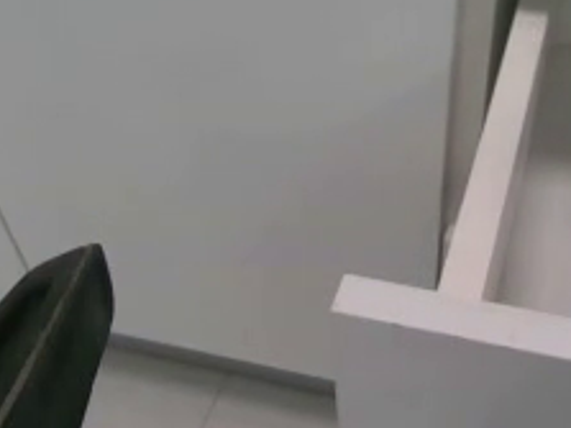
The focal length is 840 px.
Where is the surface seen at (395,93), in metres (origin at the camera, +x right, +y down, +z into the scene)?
(0.066, -0.072, 0.524)

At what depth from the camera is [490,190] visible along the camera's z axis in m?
0.382

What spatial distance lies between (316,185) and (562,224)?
170mm

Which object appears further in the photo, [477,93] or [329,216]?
[329,216]

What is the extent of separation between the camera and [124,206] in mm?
669

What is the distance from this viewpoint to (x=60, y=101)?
2.023ft

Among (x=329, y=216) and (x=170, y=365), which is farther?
(x=170, y=365)

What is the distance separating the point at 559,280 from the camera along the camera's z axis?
0.512 metres

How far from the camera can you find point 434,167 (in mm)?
552

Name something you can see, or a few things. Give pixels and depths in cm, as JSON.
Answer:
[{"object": "white drawer", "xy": [498, 119], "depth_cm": 42.1}]

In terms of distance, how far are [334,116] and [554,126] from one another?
0.180m

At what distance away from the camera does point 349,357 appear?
0.986 ft

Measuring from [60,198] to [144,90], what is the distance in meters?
0.150

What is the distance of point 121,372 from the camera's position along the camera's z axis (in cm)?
88.5

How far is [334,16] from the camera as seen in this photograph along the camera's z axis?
504 millimetres

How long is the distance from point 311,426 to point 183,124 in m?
0.355

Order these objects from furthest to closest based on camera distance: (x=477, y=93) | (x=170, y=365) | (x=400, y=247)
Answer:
(x=170, y=365)
(x=400, y=247)
(x=477, y=93)

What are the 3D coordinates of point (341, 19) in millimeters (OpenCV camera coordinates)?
(31, -111, 502)
